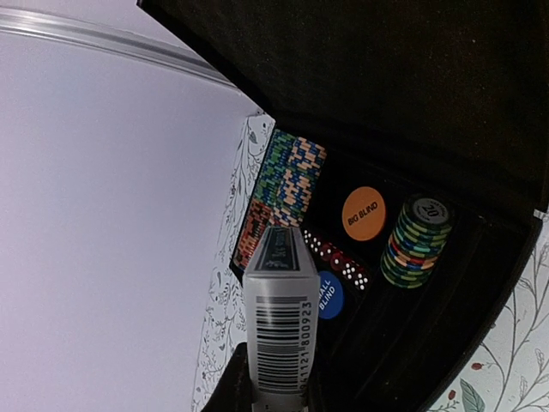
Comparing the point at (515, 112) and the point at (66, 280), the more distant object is the point at (66, 280).
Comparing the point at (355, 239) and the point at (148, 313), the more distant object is the point at (148, 313).
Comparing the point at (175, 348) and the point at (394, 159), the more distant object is the point at (175, 348).
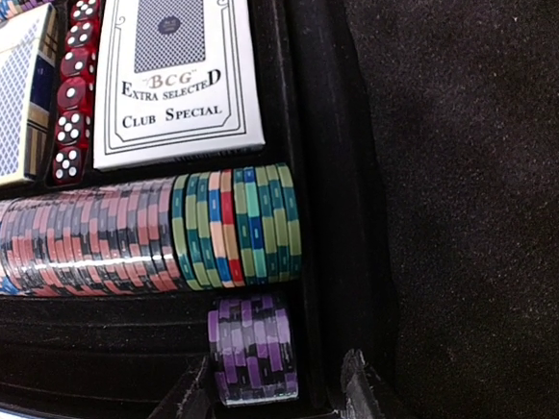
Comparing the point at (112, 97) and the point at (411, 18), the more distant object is the point at (112, 97).
